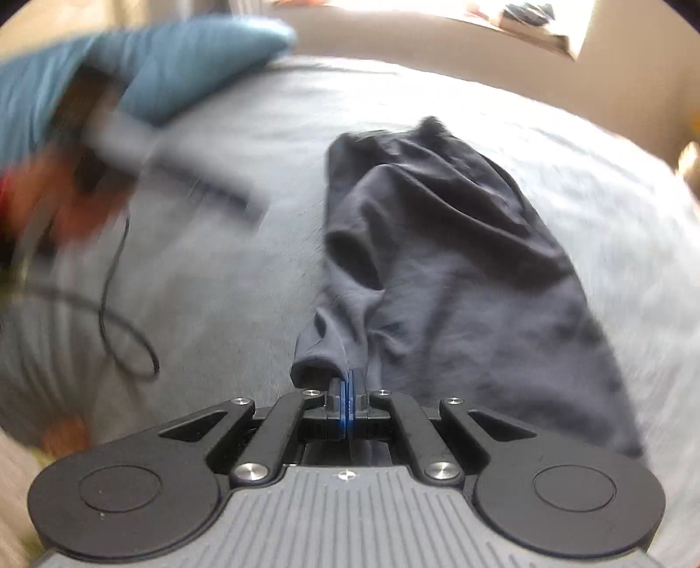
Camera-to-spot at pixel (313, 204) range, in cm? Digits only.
33.4
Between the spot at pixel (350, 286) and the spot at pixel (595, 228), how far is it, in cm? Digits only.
35.6
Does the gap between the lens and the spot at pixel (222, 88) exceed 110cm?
No
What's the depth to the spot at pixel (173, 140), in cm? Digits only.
43.6
